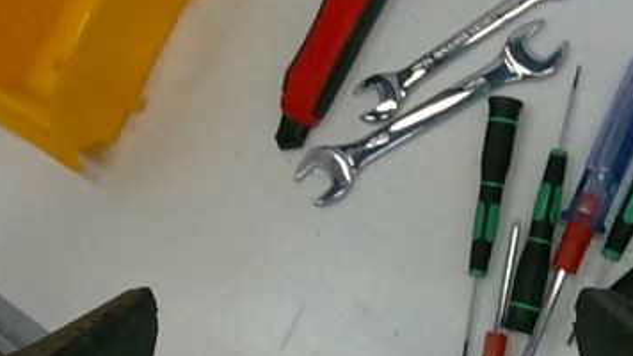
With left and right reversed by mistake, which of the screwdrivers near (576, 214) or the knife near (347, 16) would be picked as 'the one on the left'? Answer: the screwdrivers
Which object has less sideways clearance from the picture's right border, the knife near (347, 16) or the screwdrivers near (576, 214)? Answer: the screwdrivers
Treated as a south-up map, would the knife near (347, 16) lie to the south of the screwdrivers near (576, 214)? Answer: yes
